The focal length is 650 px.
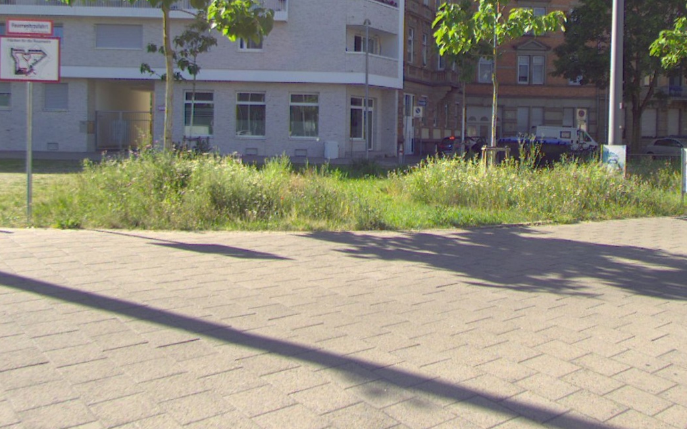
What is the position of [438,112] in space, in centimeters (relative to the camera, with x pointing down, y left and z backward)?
(-668, -649, -4357)

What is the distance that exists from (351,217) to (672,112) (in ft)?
155

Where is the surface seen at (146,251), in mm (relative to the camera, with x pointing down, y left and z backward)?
(356, 2077, -7125)

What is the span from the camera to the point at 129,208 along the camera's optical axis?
9.32 meters

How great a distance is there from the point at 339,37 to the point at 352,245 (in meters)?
27.1

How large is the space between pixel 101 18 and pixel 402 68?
16107 mm

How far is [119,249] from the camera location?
703 cm

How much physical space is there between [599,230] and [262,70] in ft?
86.1

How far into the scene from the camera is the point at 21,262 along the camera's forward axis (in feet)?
20.9

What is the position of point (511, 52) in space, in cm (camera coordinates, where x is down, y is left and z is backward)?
(-1174, -1275, -4789)

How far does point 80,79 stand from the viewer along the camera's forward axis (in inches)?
1351

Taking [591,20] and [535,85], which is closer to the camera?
[591,20]

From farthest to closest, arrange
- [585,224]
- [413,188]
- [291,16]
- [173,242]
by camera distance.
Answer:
[291,16] > [413,188] > [585,224] > [173,242]

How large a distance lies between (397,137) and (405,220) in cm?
2780

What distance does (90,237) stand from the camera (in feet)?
25.4

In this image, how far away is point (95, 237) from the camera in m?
7.80

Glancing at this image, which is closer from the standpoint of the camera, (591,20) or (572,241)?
(572,241)

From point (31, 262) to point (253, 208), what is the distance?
12.7ft

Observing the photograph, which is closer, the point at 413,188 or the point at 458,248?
the point at 458,248

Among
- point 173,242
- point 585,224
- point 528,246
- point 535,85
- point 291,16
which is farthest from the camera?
point 535,85

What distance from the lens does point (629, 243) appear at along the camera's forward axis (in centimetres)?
855

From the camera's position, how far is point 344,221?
934 centimetres

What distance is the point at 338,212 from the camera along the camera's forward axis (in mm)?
9652
